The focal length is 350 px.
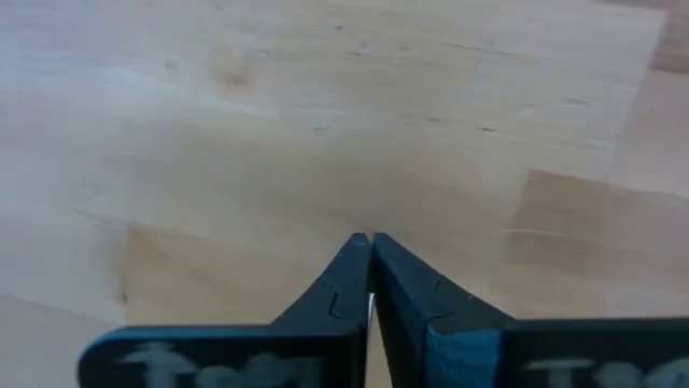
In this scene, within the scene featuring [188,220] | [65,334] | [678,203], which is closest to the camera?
[678,203]

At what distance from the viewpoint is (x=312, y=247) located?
0.379 ft

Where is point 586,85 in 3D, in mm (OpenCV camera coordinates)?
(62, -27, 89)

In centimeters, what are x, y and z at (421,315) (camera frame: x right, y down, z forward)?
(1.4, 2.2, 6.3)

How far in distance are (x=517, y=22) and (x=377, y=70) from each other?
37 millimetres

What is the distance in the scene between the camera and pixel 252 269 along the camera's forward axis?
0.397 ft

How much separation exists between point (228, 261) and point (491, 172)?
0.295 ft

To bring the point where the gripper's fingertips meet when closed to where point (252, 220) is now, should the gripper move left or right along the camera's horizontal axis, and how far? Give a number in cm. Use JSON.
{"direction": "left", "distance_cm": 4.1}

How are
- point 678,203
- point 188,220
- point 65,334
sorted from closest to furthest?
1. point 678,203
2. point 188,220
3. point 65,334

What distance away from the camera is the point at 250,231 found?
0.12 m

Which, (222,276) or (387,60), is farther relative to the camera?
(222,276)

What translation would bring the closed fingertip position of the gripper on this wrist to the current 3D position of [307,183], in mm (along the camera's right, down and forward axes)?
(-22, -21, 1)

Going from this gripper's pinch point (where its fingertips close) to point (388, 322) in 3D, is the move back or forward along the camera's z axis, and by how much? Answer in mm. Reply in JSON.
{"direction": "back", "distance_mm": 24}

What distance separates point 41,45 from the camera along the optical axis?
0.11 m

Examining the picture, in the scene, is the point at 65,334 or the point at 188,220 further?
the point at 65,334

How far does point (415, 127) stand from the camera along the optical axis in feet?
0.33

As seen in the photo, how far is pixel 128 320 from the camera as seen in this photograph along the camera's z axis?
0.442ft

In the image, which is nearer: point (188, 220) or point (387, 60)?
point (387, 60)

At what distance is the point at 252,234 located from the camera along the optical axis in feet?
0.39

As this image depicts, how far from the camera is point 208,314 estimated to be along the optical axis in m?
0.13

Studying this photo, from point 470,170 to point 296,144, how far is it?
52 mm

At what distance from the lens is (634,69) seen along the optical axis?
86 mm

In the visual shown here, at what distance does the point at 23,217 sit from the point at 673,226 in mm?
213

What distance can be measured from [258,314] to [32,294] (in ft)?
0.32

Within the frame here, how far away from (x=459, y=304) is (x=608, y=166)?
64 mm

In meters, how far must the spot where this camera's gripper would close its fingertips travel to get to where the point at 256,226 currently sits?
0.04

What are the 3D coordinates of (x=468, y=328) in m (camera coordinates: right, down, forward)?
(0.020, 0.022, 0.056)
